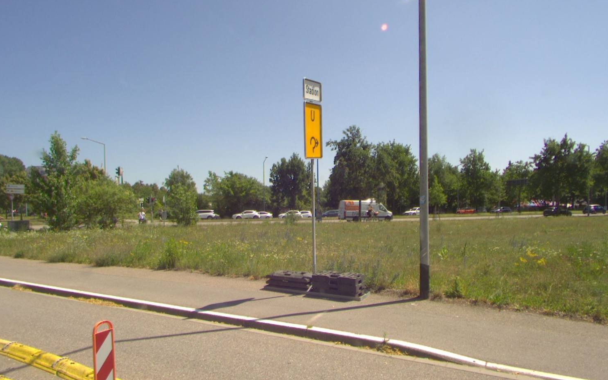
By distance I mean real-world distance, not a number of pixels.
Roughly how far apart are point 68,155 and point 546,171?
57.0m

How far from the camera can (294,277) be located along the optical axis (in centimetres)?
697

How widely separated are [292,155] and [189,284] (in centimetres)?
6228

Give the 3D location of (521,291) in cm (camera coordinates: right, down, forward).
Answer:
(361, 163, 679)

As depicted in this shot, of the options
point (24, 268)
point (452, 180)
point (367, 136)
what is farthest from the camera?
point (452, 180)

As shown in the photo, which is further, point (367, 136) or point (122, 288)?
point (367, 136)

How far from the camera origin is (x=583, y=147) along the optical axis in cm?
5367

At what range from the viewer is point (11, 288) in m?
8.22

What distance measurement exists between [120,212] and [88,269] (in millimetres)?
18401

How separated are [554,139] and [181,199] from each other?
51.2 m

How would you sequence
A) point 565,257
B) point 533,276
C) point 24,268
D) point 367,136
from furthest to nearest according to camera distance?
point 367,136 → point 565,257 → point 24,268 → point 533,276

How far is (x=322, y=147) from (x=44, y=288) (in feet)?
20.3

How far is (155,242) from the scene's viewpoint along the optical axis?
1493 centimetres

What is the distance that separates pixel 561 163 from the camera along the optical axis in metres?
55.1

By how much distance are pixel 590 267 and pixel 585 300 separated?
156 inches

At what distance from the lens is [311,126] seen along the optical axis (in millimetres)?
7036

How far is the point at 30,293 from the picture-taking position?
761 centimetres

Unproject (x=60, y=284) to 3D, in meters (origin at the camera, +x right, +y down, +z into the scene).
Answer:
(-5.01, 1.86, 8.02)

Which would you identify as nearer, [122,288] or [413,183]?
[122,288]

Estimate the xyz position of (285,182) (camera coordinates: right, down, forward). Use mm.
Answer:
(-3199, -1223, 69514)

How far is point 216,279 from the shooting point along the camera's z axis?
826 centimetres

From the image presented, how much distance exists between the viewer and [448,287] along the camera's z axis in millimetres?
6787

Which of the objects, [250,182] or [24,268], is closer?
[24,268]
